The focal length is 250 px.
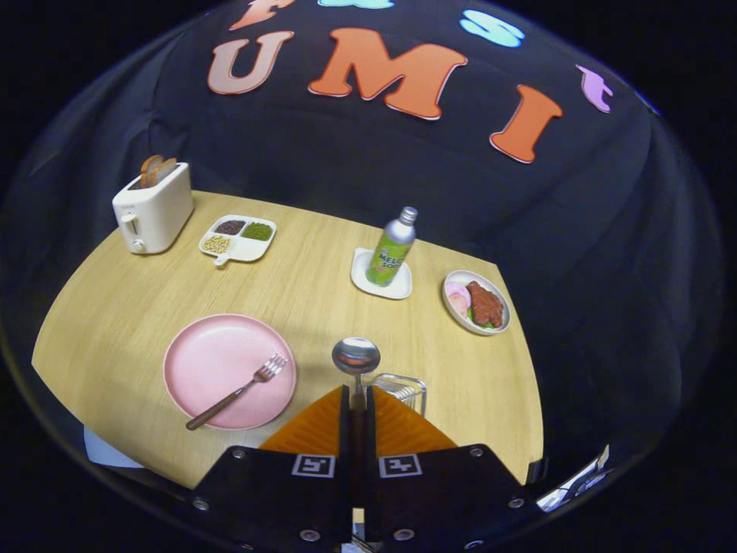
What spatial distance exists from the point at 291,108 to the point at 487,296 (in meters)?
0.727

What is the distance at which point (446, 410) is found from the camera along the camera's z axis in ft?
1.114

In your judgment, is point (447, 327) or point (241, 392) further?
point (447, 327)

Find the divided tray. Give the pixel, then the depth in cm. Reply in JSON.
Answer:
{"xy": [239, 237], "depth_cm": 48.3}

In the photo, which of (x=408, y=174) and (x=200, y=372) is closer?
(x=200, y=372)

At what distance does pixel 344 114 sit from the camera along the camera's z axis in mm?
501

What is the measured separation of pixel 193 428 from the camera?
0.195 m

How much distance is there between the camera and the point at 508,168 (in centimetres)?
55.6

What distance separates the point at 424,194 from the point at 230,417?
72.1 centimetres

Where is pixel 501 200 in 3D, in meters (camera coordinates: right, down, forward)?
(0.396, -0.260, 0.642)

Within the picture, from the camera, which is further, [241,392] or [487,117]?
[487,117]

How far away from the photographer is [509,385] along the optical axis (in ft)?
1.300

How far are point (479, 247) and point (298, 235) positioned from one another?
0.593m

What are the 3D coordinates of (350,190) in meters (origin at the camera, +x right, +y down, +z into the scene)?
(-0.049, -0.283, 0.678)

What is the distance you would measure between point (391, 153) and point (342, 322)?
0.493 metres

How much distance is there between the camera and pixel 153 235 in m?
0.354

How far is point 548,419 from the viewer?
579mm

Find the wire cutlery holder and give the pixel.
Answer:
(402,387)

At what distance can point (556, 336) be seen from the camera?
74.2 centimetres
